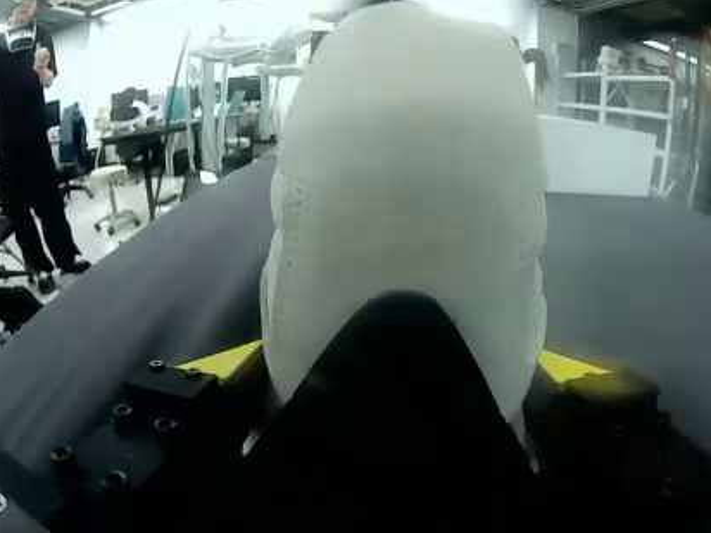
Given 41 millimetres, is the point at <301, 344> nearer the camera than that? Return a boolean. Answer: False
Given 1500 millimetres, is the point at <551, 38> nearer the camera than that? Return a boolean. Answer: False
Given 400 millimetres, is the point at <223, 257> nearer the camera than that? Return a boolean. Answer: True
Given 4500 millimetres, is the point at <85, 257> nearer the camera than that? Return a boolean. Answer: True
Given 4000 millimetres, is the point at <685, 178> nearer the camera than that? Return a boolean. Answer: True
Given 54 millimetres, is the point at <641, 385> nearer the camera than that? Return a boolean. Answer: False
